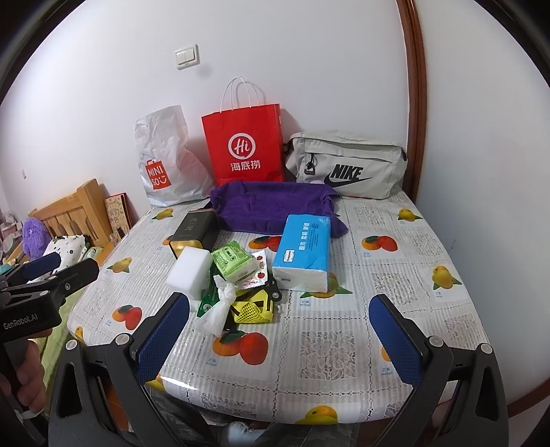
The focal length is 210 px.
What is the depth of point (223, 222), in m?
0.509
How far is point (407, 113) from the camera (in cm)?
59.1
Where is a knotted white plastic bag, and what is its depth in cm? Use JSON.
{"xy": [220, 306], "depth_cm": 29.5}
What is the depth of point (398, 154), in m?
0.541
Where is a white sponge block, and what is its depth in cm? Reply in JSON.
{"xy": [189, 271], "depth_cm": 30.7}
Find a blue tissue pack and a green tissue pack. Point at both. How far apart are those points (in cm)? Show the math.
Blue tissue pack: at (304, 251), depth ≈ 34.7 cm
Green tissue pack: at (234, 262), depth ≈ 32.6 cm
Offset in the image plane ≈ 11.2 cm
Depth offset = 34.7 − 32.6 = 2.1 cm
Total distance = √(offset in the image plane² + depth offset²) = √(11.2² + 2.1²) = 11.4 cm
